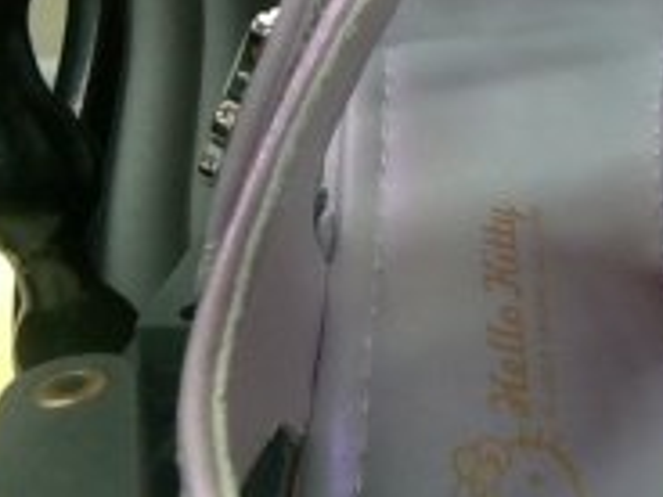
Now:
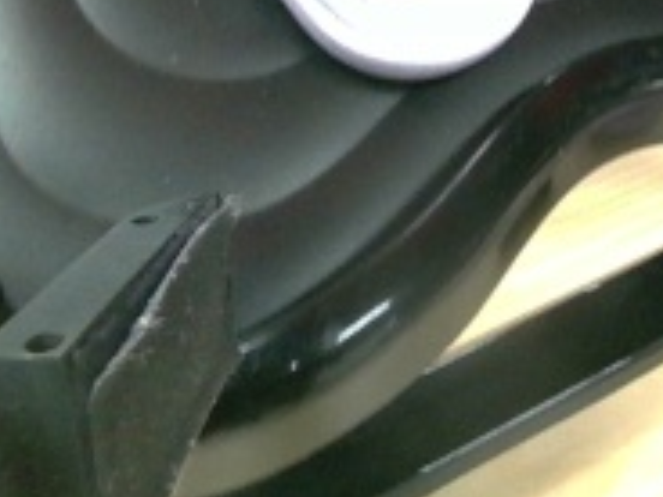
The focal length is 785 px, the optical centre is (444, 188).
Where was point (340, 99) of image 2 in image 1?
hidden
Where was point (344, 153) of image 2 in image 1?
hidden
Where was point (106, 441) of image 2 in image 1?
on the gripper
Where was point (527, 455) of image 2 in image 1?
out of view
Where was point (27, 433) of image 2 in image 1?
on the gripper
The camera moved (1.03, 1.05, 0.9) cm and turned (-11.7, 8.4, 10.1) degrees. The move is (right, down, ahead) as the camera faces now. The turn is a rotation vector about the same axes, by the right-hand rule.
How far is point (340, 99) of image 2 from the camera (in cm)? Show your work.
In image 1: hidden, so can't triangulate
Depth ~ 15.2 cm
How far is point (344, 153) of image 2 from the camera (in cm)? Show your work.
In image 1: hidden, so can't triangulate
Depth ~ 14.8 cm
